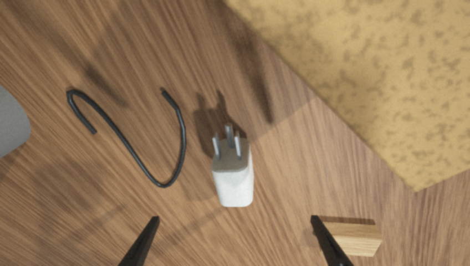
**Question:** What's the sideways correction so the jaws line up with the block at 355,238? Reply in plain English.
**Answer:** It's 0.098 m to the right.

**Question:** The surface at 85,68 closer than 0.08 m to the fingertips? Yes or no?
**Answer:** No

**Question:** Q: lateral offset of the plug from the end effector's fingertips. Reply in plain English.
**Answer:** Should be 0.001 m to the left.

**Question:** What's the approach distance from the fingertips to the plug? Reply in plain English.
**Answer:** 0.016 m or so.

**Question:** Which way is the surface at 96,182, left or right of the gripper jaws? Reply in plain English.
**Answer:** It's left for the surface at 96,182.

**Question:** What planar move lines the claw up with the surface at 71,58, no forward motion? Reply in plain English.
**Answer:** The offset is 0.099 m to the left and 0.079 m up.

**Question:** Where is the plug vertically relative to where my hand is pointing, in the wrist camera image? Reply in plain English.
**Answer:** 0.021 m up.

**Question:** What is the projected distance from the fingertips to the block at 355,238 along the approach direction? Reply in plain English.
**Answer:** About 0.041 m.

